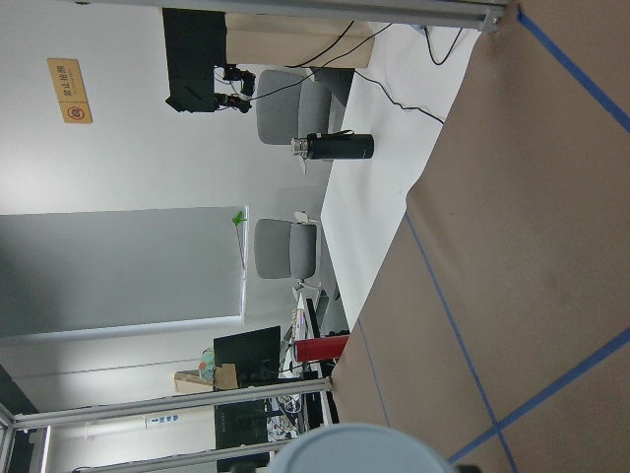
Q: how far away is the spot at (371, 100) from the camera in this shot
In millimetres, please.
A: about 1277 millimetres
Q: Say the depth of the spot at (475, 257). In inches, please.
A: about 25.3 inches
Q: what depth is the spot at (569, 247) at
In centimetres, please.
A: about 47.8 centimetres
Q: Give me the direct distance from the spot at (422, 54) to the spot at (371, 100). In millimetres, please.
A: about 310 millimetres
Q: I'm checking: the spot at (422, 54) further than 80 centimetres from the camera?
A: yes
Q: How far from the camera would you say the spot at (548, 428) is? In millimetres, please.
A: about 521 millimetres
